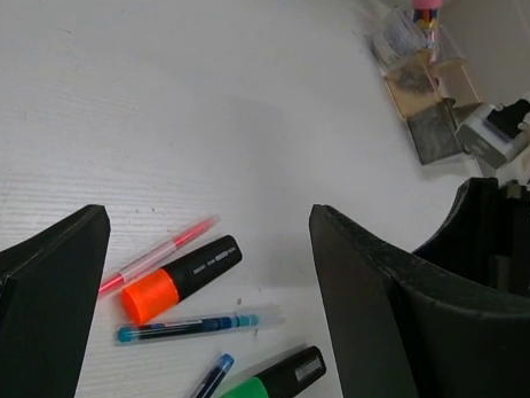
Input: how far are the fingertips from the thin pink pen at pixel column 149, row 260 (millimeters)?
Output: The fingertips are 171 millimeters from the thin pink pen at pixel column 149, row 260.
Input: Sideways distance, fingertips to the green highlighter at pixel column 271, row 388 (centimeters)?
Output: Just about 3.8 centimeters right.
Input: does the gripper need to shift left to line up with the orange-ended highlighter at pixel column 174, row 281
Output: Yes.
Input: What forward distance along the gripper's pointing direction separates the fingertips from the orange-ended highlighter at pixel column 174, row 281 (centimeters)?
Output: Approximately 4.5 centimeters.
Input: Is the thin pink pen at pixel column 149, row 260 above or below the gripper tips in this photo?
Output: In the photo, the thin pink pen at pixel column 149, row 260 is below the gripper tips.
